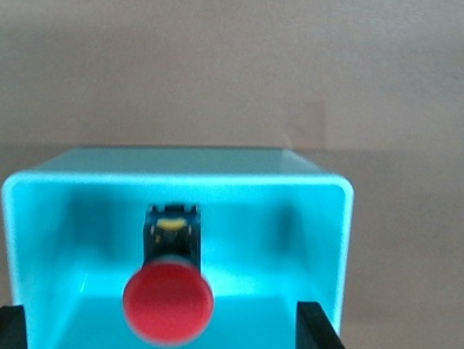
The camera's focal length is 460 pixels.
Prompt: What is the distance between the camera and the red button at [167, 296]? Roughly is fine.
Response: 18 centimeters

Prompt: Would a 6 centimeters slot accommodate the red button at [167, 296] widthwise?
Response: yes

